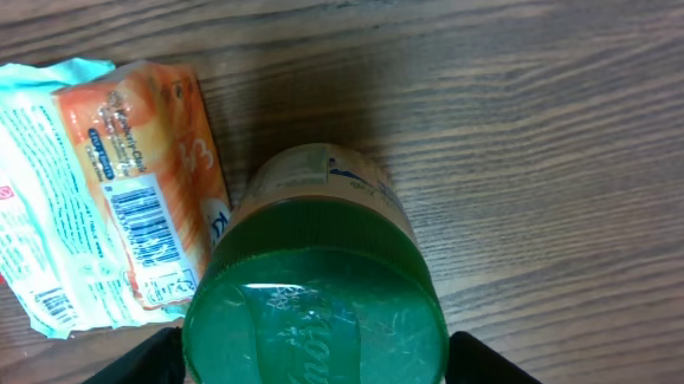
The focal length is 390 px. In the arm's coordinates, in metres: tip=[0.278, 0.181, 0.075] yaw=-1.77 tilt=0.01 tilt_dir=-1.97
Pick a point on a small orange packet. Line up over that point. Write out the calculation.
Small orange packet: at (146, 175)
Spot straight below the gripper: (317, 349)
Error right in the image ≈ -0.050 m
Error up in the image ≈ 0.034 m
Image right, in the arm's axes = (cos(yaw), sin(yaw)) = (cos(-1.77), sin(-1.77)) = (-0.198, -0.980)
Image up, in the arm's axes = (-sin(yaw), cos(yaw)) = (0.980, -0.198)
Move = error right × image right + error up × image up = -0.050 × (-0.198, -0.980) + 0.034 × (0.980, -0.198) = (0.043, 0.042) m
Goal = tip + move = (0.278, 0.181) + (0.043, 0.042) = (0.321, 0.223) m
Length of the move = √(0.043² + 0.042²) = 0.060 m
Lined up before the move (within 0.02 m)? 0.060 ≥ 0.02, so no
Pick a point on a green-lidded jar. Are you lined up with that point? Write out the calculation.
Green-lidded jar: at (321, 340)
Spot straight below the gripper: (317, 349)
Error right in the image ≈ 0.001 m
Error up in the image ≈ 0.007 m
Image right, in the arm's axes = (cos(yaw), sin(yaw)) = (cos(-1.77), sin(-1.77)) = (-0.198, -0.980)
Image up, in the arm's axes = (-sin(yaw), cos(yaw)) = (0.980, -0.198)
Move = error right × image right + error up × image up = 0.001 × (-0.198, -0.980) + 0.007 × (0.980, -0.198) = (0.007, -0.002) m
Goal = tip + move = (0.278, 0.181) + (0.007, -0.002) = (0.285, 0.179) m
Length of the move = √(0.007² + (-0.002)²) = 0.007 m
Lined up (within 0.02 m)? 0.007 < 0.02, so yes
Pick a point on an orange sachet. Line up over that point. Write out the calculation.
Orange sachet: at (137, 200)
Spot straight below the gripper: (317, 349)
Error right in the image ≈ -0.052 m
Error up in the image ≈ 0.026 m
Image right, in the arm's axes = (cos(yaw), sin(yaw)) = (cos(-1.77), sin(-1.77)) = (-0.198, -0.980)
Image up, in the arm's axes = (-sin(yaw), cos(yaw)) = (0.980, -0.198)
Move = error right × image right + error up × image up = -0.052 × (-0.198, -0.980) + 0.026 × (0.980, -0.198) = (0.036, 0.046) m
Goal = tip + move = (0.278, 0.181) + (0.036, 0.046) = (0.314, 0.227) m
Length of the move = √(0.036² + 0.046²) = 0.058 m
Lined up before the move (within 0.02 m)? 0.058 ≥ 0.02, so no
